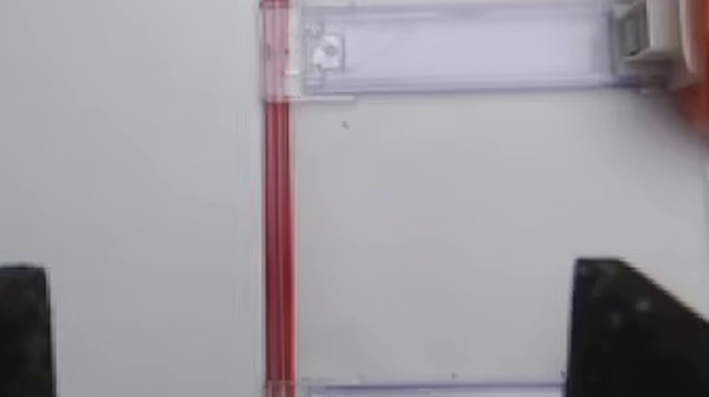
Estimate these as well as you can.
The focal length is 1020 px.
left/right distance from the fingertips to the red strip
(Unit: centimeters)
0.7 centimeters left
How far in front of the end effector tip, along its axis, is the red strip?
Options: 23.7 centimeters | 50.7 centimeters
23.7 centimeters
